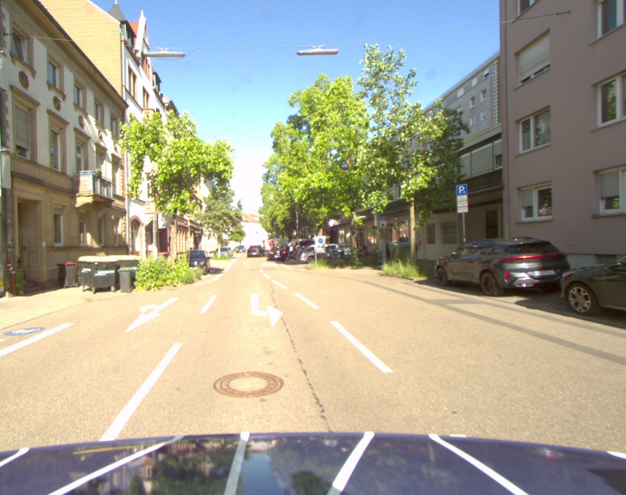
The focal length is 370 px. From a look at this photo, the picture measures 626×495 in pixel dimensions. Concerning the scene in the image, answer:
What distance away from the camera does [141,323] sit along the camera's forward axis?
309 inches

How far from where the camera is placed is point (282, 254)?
3518 cm

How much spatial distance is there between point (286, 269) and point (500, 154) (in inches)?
527

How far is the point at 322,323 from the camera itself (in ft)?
25.9

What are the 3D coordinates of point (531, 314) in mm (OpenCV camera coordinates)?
(4837, 1544, 9560)

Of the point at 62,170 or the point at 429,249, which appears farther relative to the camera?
the point at 429,249

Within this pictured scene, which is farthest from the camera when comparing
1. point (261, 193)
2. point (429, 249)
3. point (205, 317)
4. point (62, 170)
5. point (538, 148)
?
point (261, 193)

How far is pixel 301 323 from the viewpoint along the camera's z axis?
7929 mm

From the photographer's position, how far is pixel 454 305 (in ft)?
35.2

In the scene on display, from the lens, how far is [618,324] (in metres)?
8.34

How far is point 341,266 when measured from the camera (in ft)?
80.1

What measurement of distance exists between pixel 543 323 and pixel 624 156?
7.21 metres

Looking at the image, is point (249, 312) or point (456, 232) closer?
point (249, 312)

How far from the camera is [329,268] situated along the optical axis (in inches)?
948

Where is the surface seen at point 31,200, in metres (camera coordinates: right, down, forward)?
(-10.43, -1.74, 11.90)

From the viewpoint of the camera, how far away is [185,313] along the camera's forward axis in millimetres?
9116

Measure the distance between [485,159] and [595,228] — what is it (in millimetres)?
9998

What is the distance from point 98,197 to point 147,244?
11824 millimetres

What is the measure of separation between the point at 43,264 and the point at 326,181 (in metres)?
15.5

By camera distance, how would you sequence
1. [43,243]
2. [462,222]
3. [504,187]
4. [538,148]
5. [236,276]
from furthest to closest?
1. [462,222]
2. [236,276]
3. [504,187]
4. [538,148]
5. [43,243]

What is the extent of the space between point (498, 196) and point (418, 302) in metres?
11.2

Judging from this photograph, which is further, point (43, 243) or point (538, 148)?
point (538, 148)

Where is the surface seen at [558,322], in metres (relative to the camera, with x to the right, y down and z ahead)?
(4.85, 1.54, 8.61)
